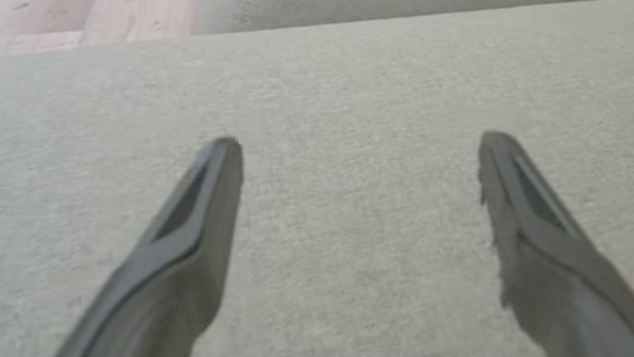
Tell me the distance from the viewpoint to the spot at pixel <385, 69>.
approximately 13.2 in
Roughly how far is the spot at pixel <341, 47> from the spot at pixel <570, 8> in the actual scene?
approximately 7.2 in
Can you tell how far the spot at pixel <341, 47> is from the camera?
approximately 14.6 in
